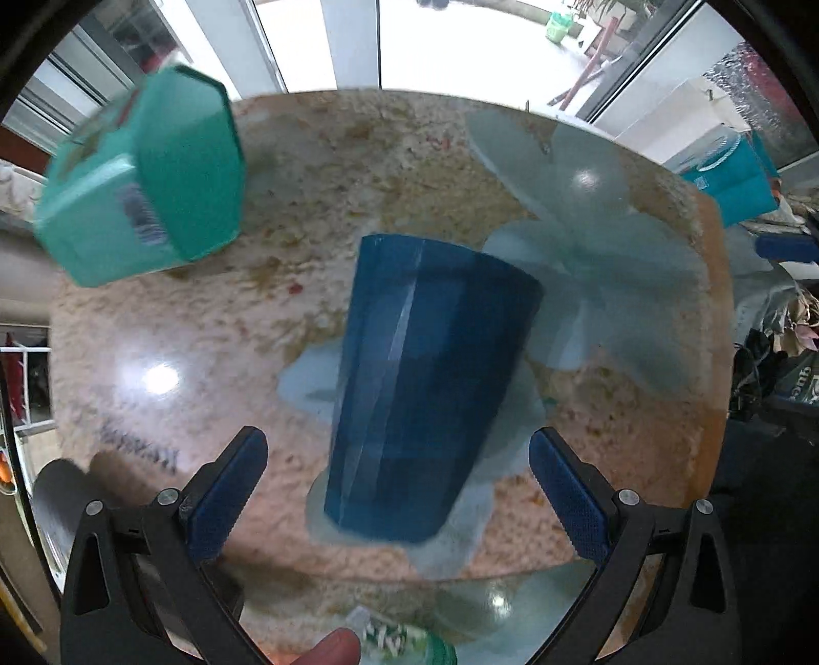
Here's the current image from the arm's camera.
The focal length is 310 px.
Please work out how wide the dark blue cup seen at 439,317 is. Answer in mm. 60 mm
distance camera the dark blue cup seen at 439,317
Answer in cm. 9.4 cm
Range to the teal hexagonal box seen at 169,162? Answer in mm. 84 mm
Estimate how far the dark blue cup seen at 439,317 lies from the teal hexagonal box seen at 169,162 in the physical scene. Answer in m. 0.123 m
